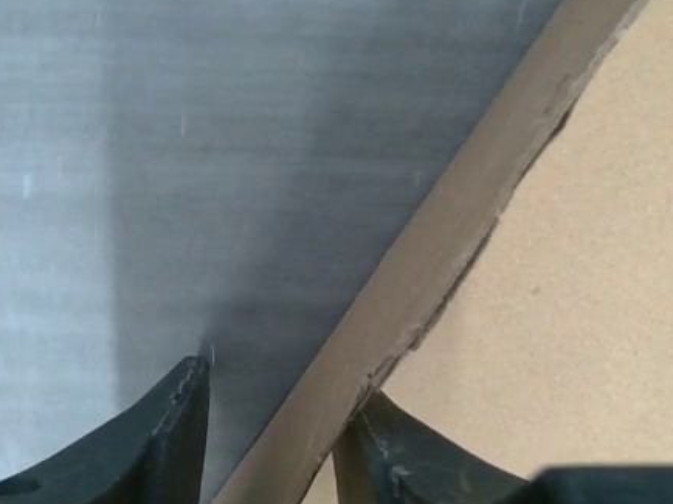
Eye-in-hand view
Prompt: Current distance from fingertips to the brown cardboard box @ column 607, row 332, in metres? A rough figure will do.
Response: 0.09

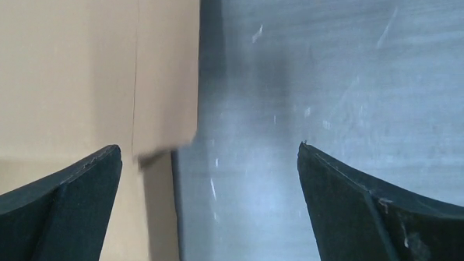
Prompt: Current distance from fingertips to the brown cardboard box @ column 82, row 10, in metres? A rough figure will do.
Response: 0.16

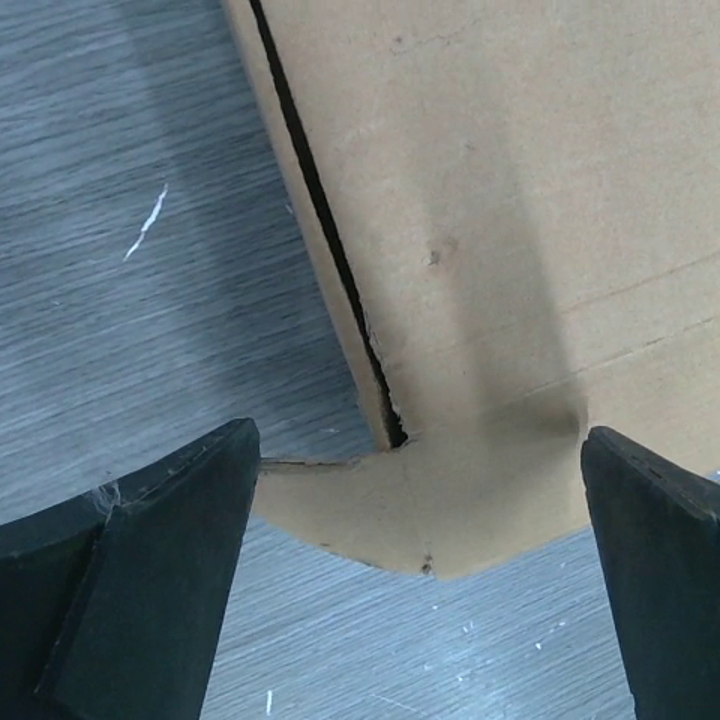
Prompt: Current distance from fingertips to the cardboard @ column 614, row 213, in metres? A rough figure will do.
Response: 0.07

